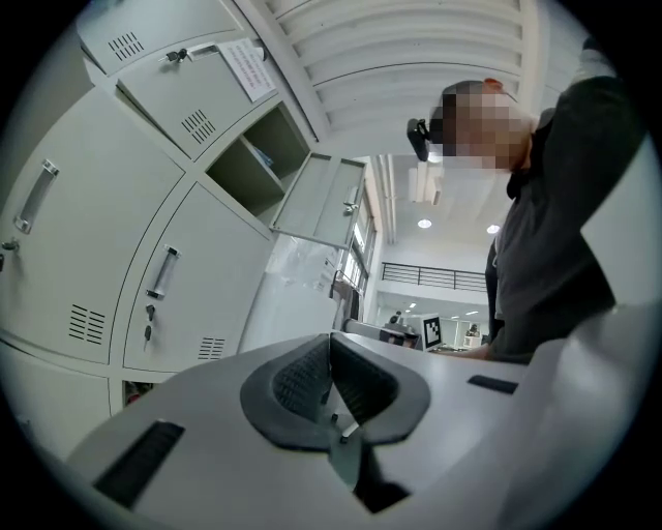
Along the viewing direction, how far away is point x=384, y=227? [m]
5.991 m.
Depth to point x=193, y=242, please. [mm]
It's roughly 279 mm from the lens.
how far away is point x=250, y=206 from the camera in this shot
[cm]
Somewhere near 64.2 cm.
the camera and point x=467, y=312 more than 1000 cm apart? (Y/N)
N
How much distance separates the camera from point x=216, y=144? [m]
I'd say 0.273 m.
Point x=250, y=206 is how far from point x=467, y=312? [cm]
My estimate is 767.0 cm.
